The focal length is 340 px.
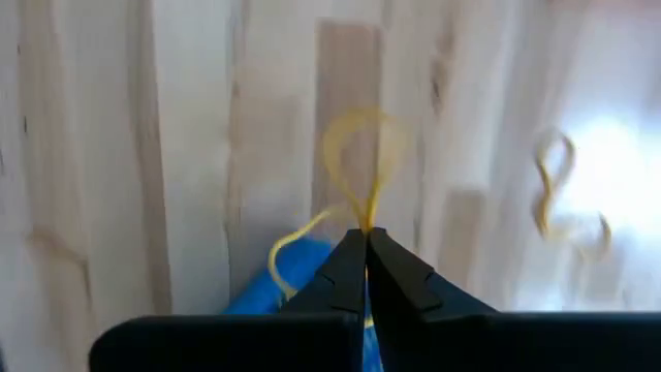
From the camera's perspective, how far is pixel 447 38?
21.2 cm

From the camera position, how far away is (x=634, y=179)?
0.28 meters

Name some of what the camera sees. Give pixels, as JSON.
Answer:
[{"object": "yellow rubber band", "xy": [355, 155]}]

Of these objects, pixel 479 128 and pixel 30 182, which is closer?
pixel 30 182

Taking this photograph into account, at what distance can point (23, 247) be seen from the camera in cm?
18.5

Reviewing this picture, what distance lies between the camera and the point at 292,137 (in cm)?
20.5

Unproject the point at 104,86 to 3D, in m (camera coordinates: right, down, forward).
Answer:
(-0.122, -0.053, 0.175)

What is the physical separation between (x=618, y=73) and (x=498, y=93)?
0.341 ft

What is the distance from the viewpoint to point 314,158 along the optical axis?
212 millimetres

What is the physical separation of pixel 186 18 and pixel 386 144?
5.33 inches

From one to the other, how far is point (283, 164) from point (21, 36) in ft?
0.46

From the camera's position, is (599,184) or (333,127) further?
(599,184)

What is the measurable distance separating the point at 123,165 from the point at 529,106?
0.876ft

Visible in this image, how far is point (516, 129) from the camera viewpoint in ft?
0.79

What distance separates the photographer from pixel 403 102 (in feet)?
0.71

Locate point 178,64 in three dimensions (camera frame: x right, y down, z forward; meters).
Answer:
(-0.086, -0.066, 0.180)

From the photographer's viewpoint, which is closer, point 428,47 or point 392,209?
point 428,47

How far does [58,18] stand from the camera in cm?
16.3
